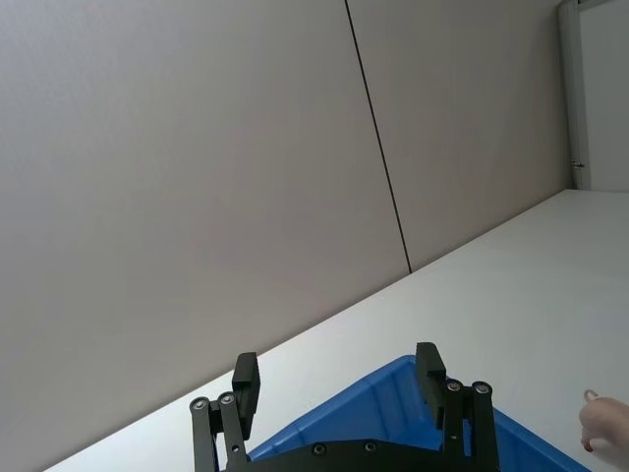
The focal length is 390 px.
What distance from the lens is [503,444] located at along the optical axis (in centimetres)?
26.6

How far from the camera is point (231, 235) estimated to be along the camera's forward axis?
0.506m

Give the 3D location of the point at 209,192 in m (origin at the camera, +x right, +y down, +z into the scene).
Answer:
(-0.133, -0.047, 0.486)

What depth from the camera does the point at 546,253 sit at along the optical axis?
57.9cm

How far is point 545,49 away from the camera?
27.11 inches

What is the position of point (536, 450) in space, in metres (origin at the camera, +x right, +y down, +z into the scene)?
(0.138, 0.138, 0.240)

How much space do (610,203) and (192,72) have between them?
0.698m

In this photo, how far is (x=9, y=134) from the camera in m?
0.390

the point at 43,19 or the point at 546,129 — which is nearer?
the point at 43,19

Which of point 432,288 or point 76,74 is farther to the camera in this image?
point 432,288

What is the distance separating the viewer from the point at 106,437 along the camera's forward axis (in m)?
0.463

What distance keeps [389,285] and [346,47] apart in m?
0.368

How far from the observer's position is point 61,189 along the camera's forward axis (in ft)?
1.356

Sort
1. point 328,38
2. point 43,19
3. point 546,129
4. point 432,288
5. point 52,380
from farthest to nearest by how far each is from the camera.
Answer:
point 546,129, point 432,288, point 328,38, point 52,380, point 43,19

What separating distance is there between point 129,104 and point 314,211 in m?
0.268

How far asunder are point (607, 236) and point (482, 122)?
26.1cm

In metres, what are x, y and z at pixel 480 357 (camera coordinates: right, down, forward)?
(0.180, 0.140, 0.424)

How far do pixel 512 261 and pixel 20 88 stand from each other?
2.166 ft

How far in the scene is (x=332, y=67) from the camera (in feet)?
1.764

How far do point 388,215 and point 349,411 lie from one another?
35.3 centimetres

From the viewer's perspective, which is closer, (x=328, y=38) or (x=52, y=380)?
(x=52, y=380)

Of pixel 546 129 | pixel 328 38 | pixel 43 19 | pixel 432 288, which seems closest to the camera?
pixel 43 19

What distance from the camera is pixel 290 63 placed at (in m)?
0.512
